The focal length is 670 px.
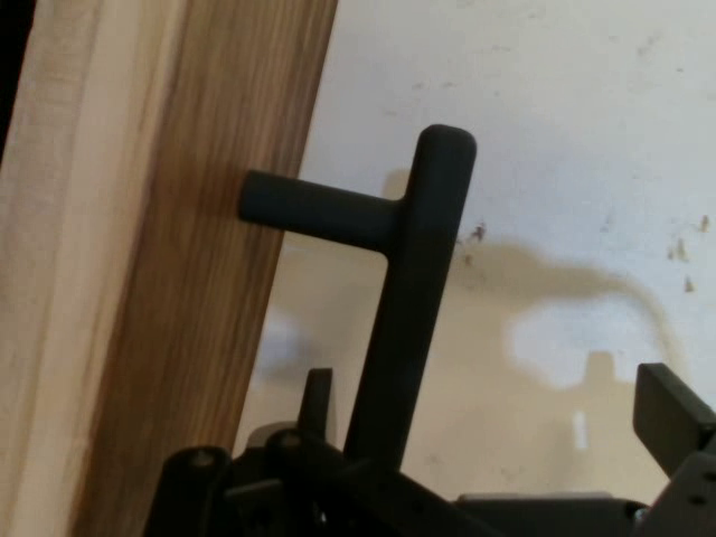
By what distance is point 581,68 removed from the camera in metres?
0.234

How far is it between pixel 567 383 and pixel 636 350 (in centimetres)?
2.5

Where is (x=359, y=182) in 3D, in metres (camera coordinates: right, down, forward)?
(0.000, -0.031, 0.245)

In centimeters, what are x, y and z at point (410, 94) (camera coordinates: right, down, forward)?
(1.8, -6.2, 24.3)

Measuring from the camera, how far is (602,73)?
0.762 feet

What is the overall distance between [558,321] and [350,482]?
143 mm

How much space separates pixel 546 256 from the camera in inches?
9.22

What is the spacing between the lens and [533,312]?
234 millimetres

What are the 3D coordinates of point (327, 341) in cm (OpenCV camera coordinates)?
(-1.1, 2.7, 24.5)

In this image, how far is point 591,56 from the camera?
0.233 meters

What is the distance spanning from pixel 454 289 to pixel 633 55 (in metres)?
0.099

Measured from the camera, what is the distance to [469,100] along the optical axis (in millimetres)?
239

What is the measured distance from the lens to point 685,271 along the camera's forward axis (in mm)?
226

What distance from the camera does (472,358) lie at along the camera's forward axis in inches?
9.35

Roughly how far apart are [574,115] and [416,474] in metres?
0.137

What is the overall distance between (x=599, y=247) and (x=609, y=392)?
1.92 inches

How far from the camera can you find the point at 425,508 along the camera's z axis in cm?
10.0

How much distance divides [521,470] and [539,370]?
0.035 meters
